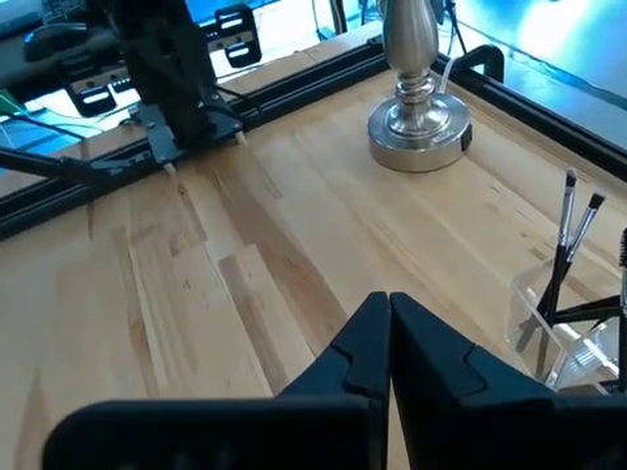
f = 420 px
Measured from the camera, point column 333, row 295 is 40 cm away.
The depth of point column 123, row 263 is 51 cm.
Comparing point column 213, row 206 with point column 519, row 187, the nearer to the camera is point column 519, row 187.
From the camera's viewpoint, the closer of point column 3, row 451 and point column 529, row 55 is point column 3, row 451.
